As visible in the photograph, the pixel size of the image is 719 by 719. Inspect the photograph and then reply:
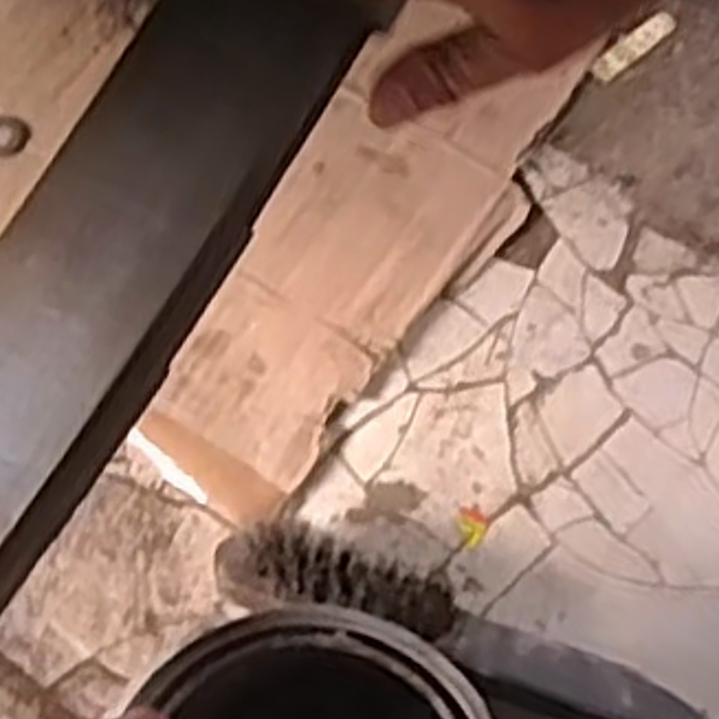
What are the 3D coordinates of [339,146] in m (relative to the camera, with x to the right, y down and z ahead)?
(-0.011, -0.120, 0.744)

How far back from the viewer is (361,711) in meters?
0.611

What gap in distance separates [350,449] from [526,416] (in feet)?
0.304

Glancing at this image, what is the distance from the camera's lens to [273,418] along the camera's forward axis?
0.675m

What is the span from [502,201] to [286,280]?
12.9 cm

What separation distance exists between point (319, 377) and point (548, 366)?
12.1 cm

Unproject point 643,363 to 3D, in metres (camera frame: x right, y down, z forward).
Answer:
(0.149, 0.002, 0.694)

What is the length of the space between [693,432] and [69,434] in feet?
1.207

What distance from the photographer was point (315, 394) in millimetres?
679

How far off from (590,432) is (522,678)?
139mm

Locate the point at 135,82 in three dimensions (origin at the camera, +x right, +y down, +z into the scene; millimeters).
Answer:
(-77, -95, 454)

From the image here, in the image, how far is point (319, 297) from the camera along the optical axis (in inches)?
27.69

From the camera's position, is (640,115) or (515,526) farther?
(640,115)

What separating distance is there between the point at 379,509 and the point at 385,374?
7.3 cm

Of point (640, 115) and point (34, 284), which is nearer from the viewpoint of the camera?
point (34, 284)

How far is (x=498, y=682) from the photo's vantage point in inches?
24.49

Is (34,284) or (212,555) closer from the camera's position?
(34,284)

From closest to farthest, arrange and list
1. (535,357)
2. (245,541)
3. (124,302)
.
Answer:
(124,302)
(245,541)
(535,357)

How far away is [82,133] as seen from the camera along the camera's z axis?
45.3 cm

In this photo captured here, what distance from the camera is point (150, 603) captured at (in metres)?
0.655

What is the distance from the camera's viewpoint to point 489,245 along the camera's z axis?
724mm

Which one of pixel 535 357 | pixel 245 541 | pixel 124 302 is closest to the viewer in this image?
pixel 124 302

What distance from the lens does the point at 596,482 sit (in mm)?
670
